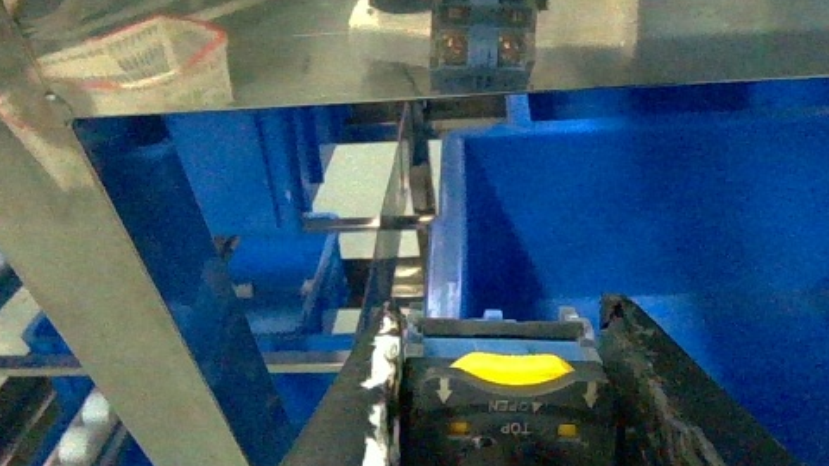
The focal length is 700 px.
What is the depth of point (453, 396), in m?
0.085
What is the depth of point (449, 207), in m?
0.444
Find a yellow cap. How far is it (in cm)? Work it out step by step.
Location: (506, 375)
Endpoints: (453, 368), (572, 372)
Apparent size = √((572 − 453)² + (372 − 368)²) = 119 px
Real size ≈ 1.5 cm
Distance from the camera = focal length × real size ÷ apparent size = 700 × 1.5 ÷ 119 = 8.8 cm
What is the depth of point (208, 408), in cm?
25.2
